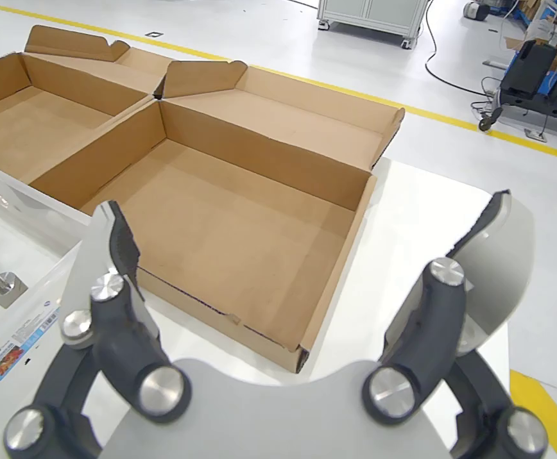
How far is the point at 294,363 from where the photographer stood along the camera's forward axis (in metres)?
0.262

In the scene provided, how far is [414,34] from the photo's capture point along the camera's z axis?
242.7 centimetres

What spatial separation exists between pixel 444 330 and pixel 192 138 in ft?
1.443

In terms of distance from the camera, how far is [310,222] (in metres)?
0.389

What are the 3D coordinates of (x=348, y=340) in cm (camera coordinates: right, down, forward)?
(6.6, 10.6, 30.8)

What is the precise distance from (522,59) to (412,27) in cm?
123.6

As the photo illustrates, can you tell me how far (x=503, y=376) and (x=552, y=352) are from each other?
93.8cm

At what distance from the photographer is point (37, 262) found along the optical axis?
0.340 m

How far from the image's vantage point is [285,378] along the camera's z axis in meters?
0.279

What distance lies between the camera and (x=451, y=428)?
26.3cm

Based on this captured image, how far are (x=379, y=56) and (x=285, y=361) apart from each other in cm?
278.8

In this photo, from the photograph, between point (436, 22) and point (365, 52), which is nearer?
point (365, 52)

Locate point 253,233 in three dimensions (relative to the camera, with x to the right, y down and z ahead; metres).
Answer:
(-0.033, 0.005, 0.375)

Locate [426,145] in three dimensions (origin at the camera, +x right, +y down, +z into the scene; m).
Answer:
(0.812, -0.455, 1.608)

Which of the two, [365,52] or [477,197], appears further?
[365,52]

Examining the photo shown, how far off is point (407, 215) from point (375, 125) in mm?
202

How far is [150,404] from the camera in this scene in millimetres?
60

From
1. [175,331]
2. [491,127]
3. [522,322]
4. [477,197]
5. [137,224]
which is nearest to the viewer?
[175,331]

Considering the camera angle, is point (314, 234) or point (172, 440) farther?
point (314, 234)

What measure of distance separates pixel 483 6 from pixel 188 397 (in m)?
4.859

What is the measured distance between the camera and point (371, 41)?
265.0 centimetres

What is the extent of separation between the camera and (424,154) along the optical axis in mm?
1552

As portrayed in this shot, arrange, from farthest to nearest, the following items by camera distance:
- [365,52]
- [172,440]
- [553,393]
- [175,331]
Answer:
[365,52] > [553,393] > [175,331] > [172,440]
